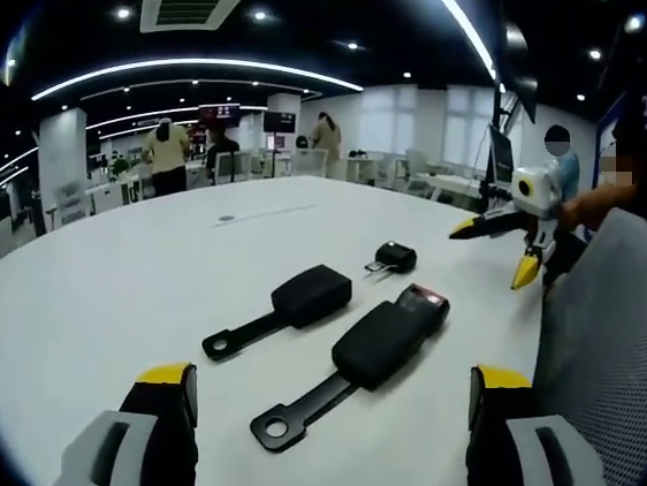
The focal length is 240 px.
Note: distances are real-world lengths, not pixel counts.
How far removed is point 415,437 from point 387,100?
5432 mm

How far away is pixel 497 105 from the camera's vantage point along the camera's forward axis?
701 millimetres

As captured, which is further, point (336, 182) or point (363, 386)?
point (336, 182)

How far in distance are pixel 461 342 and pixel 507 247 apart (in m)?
0.390

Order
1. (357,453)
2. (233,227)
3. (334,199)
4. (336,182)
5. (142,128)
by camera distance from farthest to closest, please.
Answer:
(142,128) > (336,182) > (334,199) > (233,227) > (357,453)

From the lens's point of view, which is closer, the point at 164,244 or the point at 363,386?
the point at 363,386

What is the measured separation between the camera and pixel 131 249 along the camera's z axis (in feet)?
1.206

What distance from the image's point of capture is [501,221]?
29.0 cm

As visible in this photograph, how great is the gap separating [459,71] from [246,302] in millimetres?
4733

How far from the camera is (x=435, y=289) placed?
0.297 m

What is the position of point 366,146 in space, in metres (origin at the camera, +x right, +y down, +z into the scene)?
(0.929, -2.092, 4.953)

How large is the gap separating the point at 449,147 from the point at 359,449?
458.6cm

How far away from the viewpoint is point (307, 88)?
4911 mm

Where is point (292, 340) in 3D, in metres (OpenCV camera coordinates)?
(-0.029, 0.091, 0.213)

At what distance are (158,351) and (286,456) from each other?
0.500 ft

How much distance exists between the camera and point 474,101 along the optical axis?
10.265 feet

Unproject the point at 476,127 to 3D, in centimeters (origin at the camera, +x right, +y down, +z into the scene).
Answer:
(258.9, -200.2, 323.1)

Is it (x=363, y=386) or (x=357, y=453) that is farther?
(x=363, y=386)

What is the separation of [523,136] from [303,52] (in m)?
3.848

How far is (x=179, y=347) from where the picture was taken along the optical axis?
187mm

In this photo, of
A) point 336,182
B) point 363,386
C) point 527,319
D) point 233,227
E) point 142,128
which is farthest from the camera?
point 142,128

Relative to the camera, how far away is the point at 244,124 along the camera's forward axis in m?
5.116

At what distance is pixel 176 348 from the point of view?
185 millimetres
